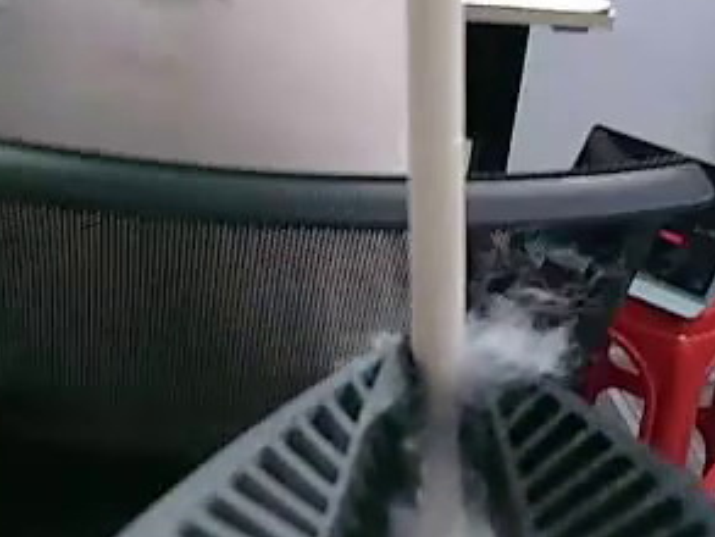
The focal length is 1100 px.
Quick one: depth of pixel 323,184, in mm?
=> It's about 509 mm away.
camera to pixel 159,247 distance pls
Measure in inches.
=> Its depth is about 22.3 in.
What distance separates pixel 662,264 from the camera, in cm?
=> Estimated at 151.2 cm.
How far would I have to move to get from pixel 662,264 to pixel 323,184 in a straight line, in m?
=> 1.096 m or so.
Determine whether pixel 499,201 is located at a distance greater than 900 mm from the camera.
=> nope
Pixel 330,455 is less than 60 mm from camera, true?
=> nope
